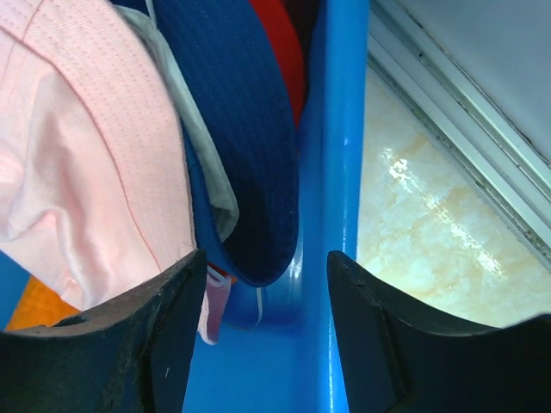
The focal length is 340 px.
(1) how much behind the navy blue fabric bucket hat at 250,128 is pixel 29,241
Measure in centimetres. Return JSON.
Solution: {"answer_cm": 5.5}
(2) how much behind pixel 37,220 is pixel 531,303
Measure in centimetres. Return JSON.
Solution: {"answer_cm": 6.4}
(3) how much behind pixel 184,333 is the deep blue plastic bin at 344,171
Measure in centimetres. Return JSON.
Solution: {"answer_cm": 4.0}
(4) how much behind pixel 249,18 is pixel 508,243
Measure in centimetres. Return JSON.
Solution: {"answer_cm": 10.7}
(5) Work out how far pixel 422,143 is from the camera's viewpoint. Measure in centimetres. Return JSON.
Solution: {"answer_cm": 25.8}
